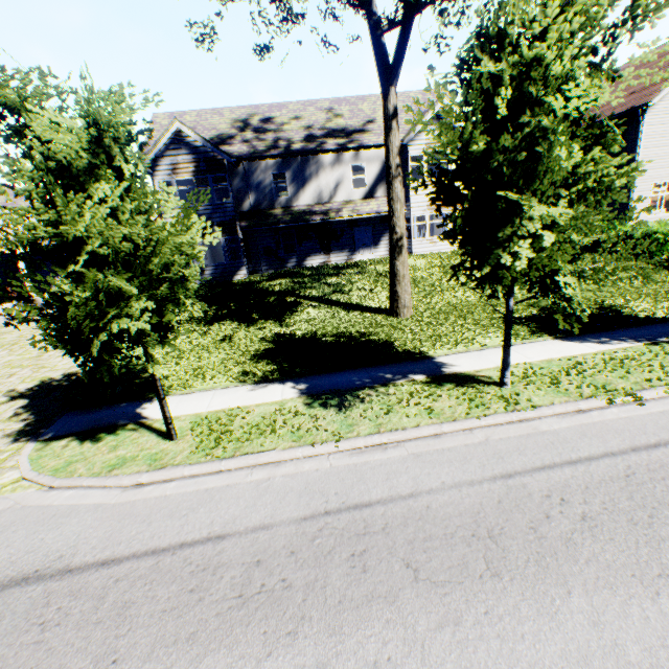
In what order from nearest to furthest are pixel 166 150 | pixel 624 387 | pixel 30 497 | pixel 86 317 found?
pixel 86 317 < pixel 30 497 < pixel 624 387 < pixel 166 150

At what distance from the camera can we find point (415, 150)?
20297 millimetres

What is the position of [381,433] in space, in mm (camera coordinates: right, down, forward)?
(854, 1815, 6145)

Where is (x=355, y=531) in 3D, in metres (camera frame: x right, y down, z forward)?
(0.28, 2.56, 4.34)

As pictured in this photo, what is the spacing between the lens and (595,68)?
15.2 ft

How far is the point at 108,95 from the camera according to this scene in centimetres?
423

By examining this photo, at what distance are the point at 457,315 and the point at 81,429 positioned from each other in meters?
11.4

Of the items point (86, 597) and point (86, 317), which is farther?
point (86, 317)

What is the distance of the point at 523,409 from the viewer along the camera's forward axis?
20.7ft

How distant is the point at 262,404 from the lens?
7738 mm

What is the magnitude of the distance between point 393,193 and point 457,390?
7.26m

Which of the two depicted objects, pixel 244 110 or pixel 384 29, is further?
pixel 244 110

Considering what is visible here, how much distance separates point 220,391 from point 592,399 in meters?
8.23

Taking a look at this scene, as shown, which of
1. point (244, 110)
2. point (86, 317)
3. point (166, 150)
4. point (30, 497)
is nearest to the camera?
point (86, 317)

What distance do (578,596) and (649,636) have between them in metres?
0.52

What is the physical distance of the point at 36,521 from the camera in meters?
5.12

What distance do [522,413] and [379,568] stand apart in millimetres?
4013

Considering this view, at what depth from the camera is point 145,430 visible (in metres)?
7.20

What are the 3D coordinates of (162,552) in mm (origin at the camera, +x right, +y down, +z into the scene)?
(-2247, 2848, 4371)

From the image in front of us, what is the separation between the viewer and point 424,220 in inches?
850

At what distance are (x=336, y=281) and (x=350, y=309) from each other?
4284 mm

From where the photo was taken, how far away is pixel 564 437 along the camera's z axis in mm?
5645
